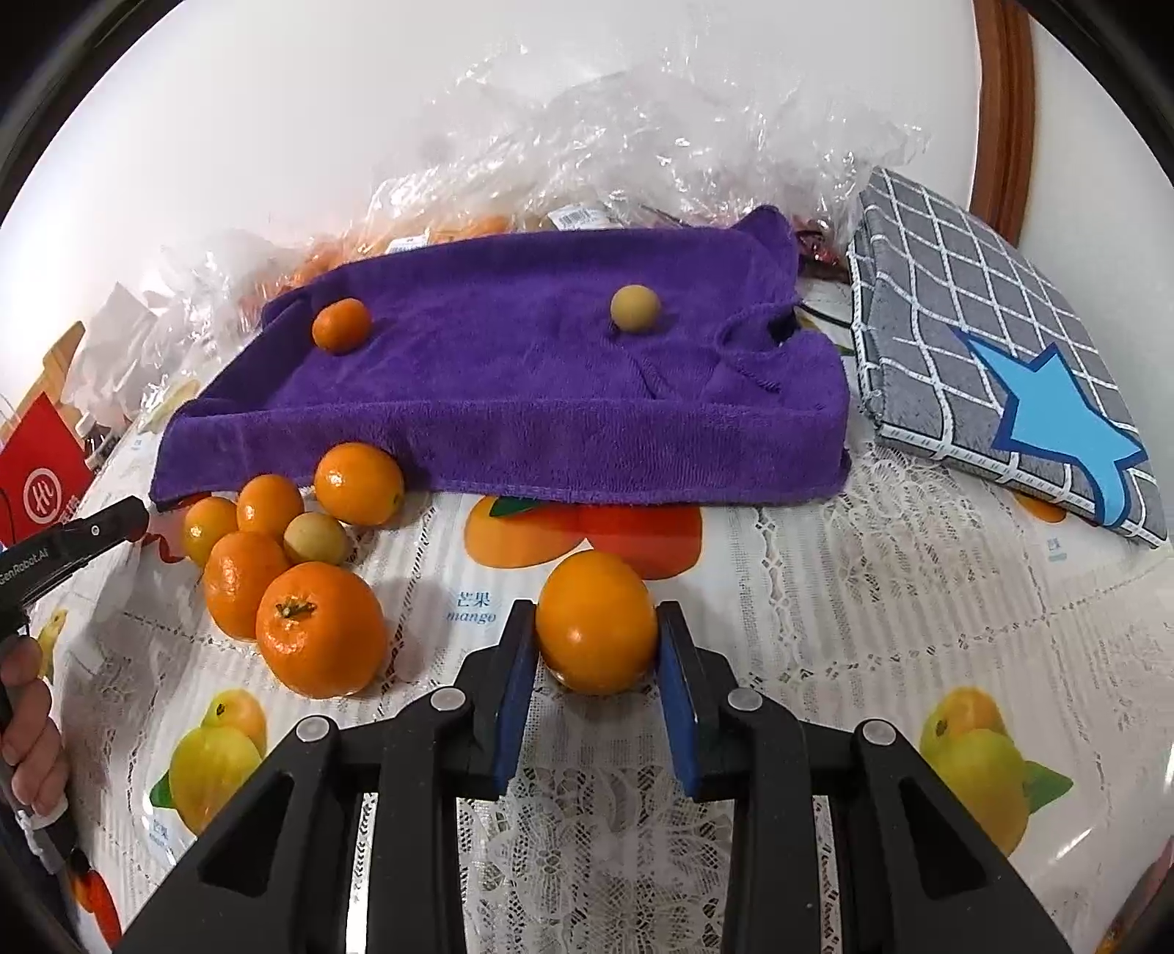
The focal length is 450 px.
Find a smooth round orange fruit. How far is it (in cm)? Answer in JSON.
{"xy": [596, 620], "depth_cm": 10.4}
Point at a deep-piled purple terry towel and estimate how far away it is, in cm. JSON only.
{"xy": [513, 381], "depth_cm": 20.8}
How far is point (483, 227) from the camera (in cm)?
32.2
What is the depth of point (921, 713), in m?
0.099
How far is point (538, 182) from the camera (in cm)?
32.5
